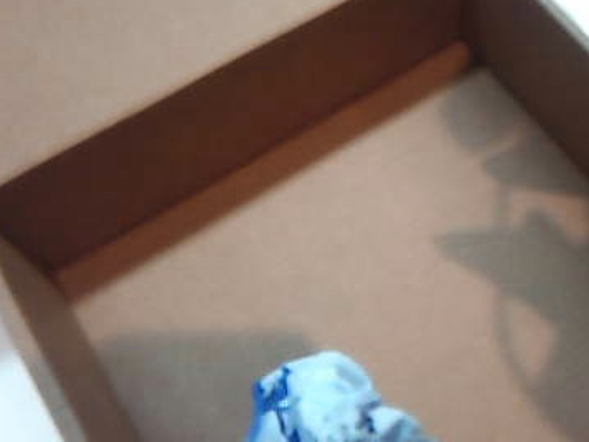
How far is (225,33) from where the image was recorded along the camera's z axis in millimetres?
259

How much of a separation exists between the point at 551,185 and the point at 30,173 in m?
0.19

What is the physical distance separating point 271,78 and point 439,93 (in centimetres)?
7.9

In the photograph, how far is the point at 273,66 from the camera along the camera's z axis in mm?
269

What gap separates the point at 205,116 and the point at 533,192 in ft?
0.43

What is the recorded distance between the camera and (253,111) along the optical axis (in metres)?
0.28

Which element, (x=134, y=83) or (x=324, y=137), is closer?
(x=134, y=83)

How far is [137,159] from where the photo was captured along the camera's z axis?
0.27 m

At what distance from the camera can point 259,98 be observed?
0.914 feet

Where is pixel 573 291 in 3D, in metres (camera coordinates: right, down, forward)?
(0.104, 0.027, 0.272)

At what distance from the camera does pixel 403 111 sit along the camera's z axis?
0.31 m

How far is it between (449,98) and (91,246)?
154 millimetres

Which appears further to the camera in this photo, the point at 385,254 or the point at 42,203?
the point at 385,254

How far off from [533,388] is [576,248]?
5.7cm

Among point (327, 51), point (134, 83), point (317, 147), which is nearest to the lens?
point (134, 83)

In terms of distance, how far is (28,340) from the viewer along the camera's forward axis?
226mm

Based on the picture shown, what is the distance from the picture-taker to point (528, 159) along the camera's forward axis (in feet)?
0.97

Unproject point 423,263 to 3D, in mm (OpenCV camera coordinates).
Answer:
(49, 16, 282)

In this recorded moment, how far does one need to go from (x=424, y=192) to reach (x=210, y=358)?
10.3cm

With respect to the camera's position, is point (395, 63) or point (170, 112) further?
point (395, 63)

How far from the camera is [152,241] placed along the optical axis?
0.30 m

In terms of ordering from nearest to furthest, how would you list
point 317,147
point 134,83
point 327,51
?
point 134,83, point 327,51, point 317,147

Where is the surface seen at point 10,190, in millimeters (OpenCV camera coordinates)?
(-88, -10, 250)
